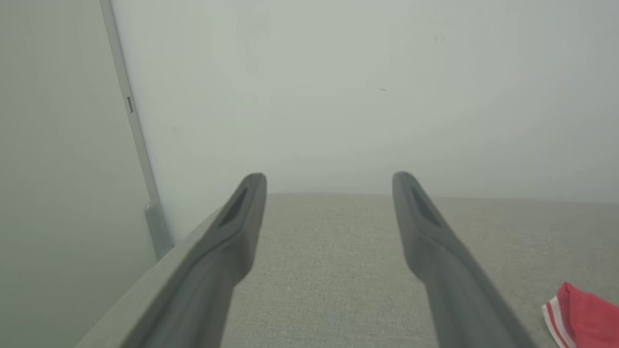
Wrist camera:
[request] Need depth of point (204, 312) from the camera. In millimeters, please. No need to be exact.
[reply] 71
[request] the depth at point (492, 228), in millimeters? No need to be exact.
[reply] 409
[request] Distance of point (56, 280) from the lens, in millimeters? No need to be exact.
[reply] 670
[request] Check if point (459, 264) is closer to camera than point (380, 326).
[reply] Yes.
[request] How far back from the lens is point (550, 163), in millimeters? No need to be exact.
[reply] 599
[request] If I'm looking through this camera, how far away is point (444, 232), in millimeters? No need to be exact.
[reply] 75
